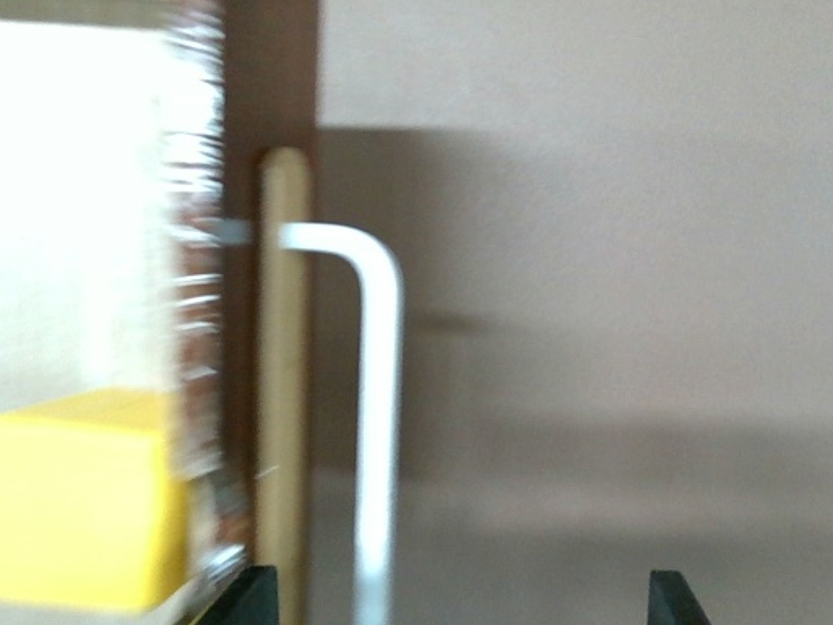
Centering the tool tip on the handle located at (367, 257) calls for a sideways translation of 0.028m left.
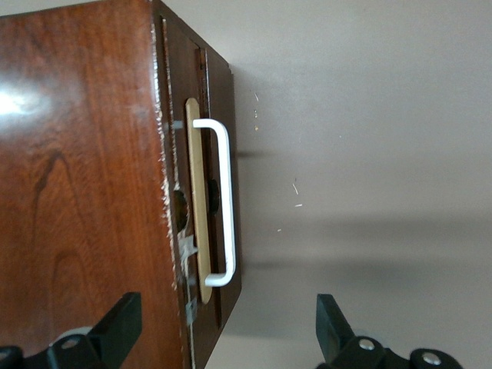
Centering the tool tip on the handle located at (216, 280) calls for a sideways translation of 0.022m left.
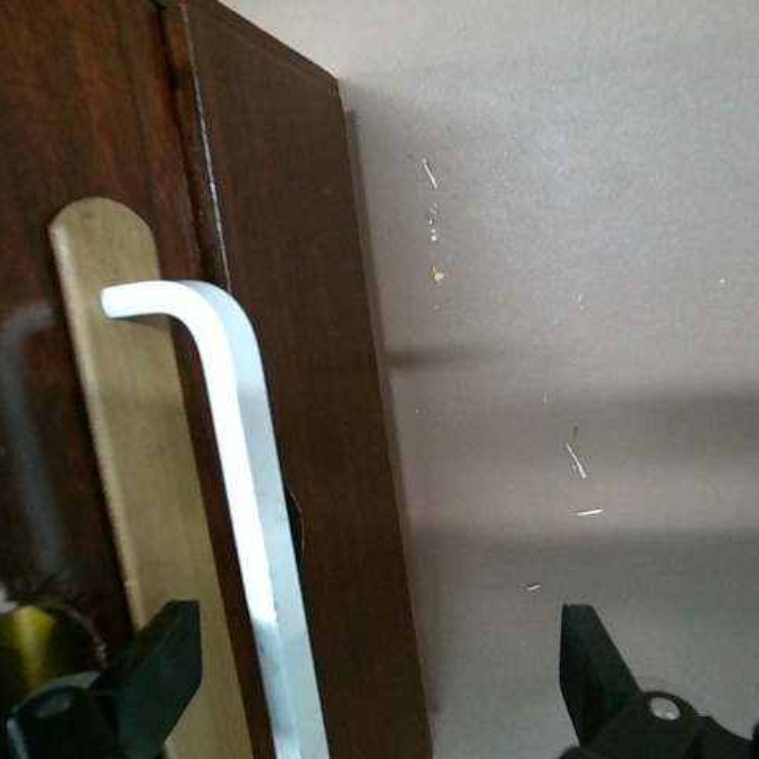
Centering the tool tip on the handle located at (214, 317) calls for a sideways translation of 0.035m left.
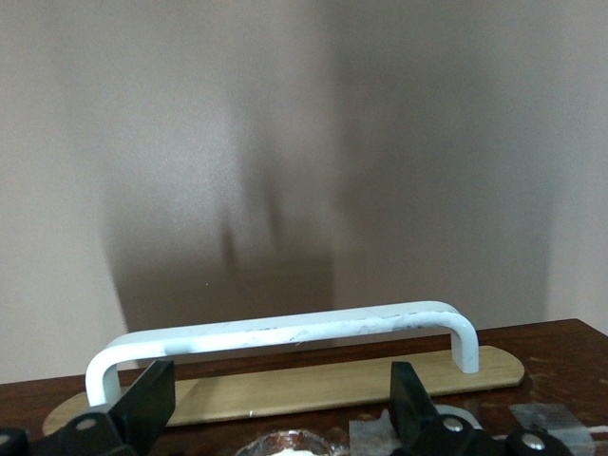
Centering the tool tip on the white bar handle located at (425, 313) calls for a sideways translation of 0.060m right.
